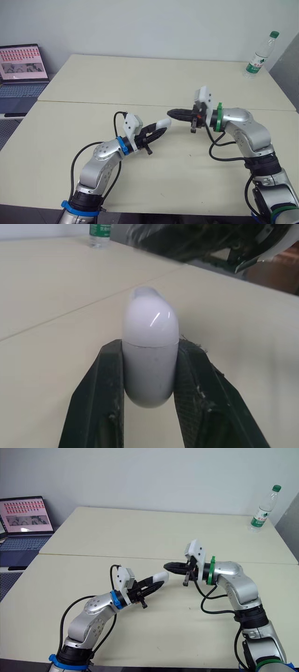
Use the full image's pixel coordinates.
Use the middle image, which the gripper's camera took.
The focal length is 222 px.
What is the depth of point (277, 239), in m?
0.13
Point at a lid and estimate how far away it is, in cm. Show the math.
Location: (150, 319)
Edge pixels: (124, 317), (176, 317)
Span in pixels = 176 − 124 = 52 px
Actual span ≈ 1.8 cm
Distance = focal length × actual span / span in pixels = 222 × 1.8 / 52 = 7.7 cm
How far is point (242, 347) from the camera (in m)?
0.30
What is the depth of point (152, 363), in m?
0.07
